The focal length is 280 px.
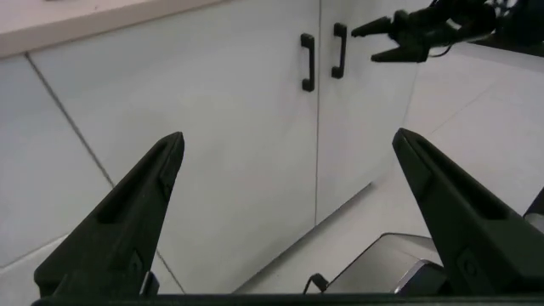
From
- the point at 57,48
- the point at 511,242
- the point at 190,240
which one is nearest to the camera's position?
the point at 511,242

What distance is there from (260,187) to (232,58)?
0.276 meters

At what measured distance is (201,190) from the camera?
18.77 inches

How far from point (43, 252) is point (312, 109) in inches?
19.25

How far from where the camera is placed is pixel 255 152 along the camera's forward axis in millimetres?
519

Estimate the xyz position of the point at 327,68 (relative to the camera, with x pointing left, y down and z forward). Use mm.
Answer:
(-114, -176, 542)

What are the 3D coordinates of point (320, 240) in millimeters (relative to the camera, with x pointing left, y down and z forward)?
(-171, 274, 922)

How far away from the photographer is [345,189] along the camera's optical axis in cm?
85.1

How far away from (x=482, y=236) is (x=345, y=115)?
1.989 feet

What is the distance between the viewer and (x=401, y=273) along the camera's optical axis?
1.967ft

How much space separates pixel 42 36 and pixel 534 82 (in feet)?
7.248

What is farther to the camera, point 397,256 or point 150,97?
point 397,256

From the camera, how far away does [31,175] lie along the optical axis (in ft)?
1.010

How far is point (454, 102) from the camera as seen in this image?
4.843 feet

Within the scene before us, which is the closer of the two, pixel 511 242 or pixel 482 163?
pixel 511 242

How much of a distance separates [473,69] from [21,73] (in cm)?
216.6

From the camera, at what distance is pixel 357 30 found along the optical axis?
0.510 metres

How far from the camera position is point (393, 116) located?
816 millimetres

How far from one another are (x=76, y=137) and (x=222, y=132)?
19.5cm

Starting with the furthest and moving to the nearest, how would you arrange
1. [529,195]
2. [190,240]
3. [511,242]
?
1. [529,195]
2. [190,240]
3. [511,242]

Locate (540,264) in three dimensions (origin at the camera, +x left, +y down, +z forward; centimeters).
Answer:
(-6.6, 2.6, 6.7)

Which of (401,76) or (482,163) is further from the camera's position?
(482,163)

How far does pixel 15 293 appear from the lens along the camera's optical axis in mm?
361
